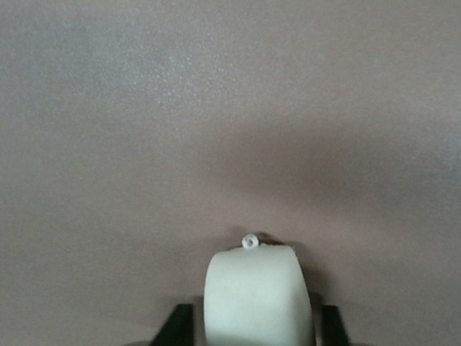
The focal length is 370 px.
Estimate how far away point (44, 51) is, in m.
0.140
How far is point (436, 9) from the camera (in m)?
0.132
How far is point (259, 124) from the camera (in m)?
0.143
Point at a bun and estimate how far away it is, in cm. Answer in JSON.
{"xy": [259, 331], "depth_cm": 12.4}
